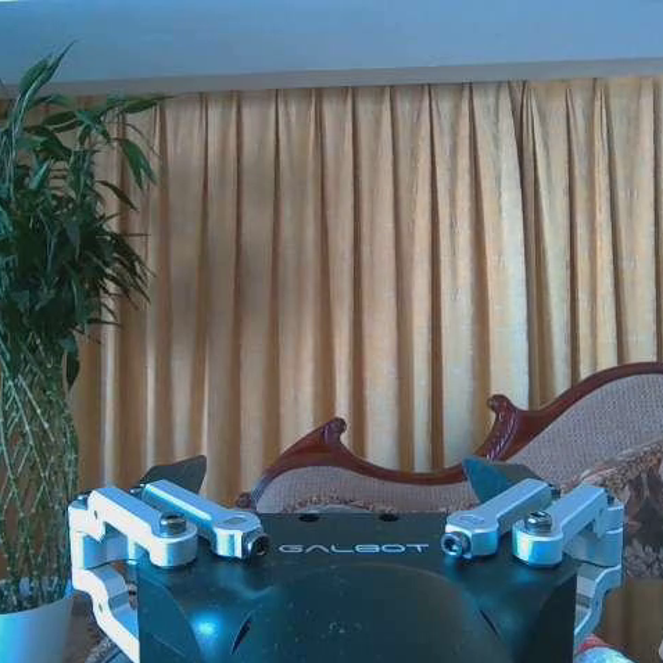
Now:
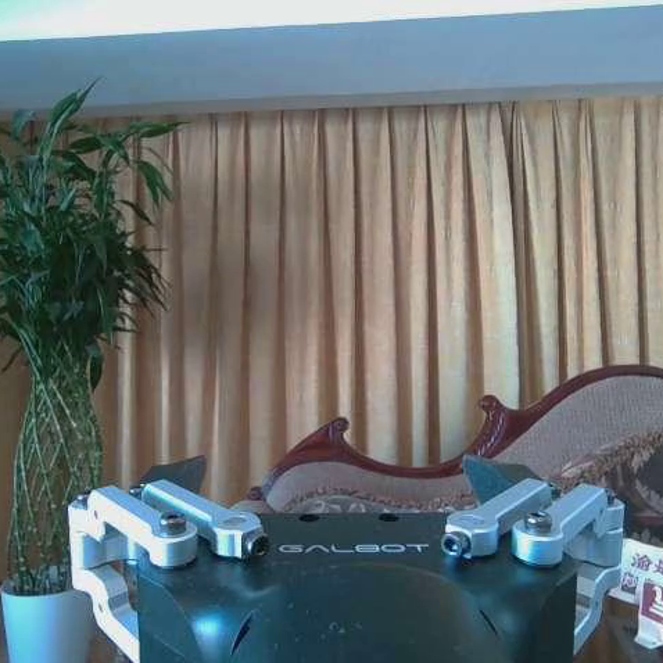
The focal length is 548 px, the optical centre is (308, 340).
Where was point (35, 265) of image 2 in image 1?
[2, 249]
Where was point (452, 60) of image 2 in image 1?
[461, 30]
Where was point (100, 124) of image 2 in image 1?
[83, 102]
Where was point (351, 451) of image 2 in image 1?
[349, 455]
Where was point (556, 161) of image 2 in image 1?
[569, 145]
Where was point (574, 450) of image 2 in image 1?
[593, 454]
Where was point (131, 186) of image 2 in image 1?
[114, 170]
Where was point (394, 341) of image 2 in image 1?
[395, 337]
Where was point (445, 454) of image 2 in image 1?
[450, 458]
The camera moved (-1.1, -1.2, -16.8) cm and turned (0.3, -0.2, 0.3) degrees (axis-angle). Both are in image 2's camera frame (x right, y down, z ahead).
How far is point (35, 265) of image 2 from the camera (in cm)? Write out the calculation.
Match in image 1: (2, 249)
Lens distortion: small
Corrected for the turn = (2, 249) rotated by (-0.3, 0.2, -0.3) degrees = (4, 254)
Parallax in x = 4 - 35 = -31 px
Pixels from centre = 4 - 308 = -304 px
Depth = (focal length × move right - pixels from centre × move ahead) / parallax = (548 × (-1.1) - (-304) × (-16.8)) / (-31) = (-602.8 - 5107.2) / (-31) = -5710 / (-31) = 184.2 cm
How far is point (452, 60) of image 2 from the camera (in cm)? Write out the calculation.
Match in image 1: (461, 30)
Lens distortion: small
Corrected for the turn = (461, 30) rotated by (-0.3, 0.2, -0.3) degrees = (461, 33)
Parallax in y = 33 - 60 = -27 px
Pixels from centre = 33 - 340 = -307 px
Depth = (focal length × move down - pixels from centre × move ahead) / parallax = (548 × (-1.2) - (-307) × (-16.8)) / (-27) = (-657.6 - 5157.6) / (-27) = -5815.2 / (-27) = 215.4 cm
